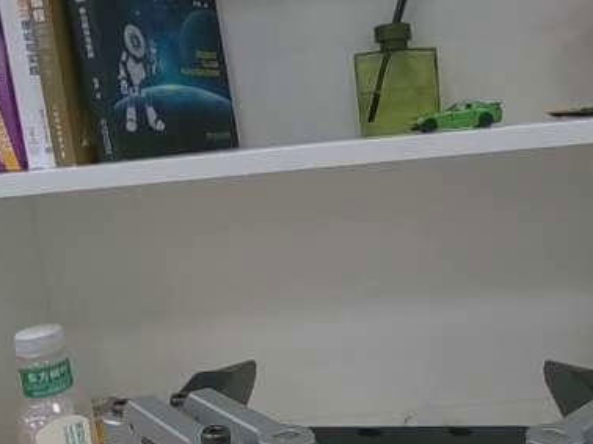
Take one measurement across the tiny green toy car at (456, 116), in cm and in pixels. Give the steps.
Actual size ≈ 7.5 cm
Opposite edges: (415, 120), (501, 112)
Size in the image = √((501 − 415)² + (120 − 112)²) = 86 px
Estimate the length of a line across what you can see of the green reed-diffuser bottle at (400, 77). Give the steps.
Actual size ≈ 8.7 cm
Opposite edges: (356, 81), (437, 75)
Size in the image = √((437 − 356)² + (81 − 75)²) = 81 px
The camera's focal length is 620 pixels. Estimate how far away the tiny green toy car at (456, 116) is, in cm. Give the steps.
Depth = focal length × actual size ÷ size in the image = 620 × 7.5 ÷ 86 = 54.1 cm
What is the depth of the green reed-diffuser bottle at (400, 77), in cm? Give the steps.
Depth = focal length × actual size ÷ size in the image = 620 × 8.7 ÷ 81 = 66.6 cm
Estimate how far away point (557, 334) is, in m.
0.75
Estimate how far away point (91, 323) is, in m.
0.75
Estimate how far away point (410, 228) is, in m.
0.73
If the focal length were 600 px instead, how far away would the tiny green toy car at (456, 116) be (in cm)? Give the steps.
Depth = focal length × actual size ÷ size in the image = 600 × 7.5 ÷ 86 = 52.3 cm
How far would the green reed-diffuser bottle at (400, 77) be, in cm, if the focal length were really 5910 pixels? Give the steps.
Depth = focal length × actual size ÷ size in the image = 5910 × 8.7 ÷ 81 = 634.8 cm
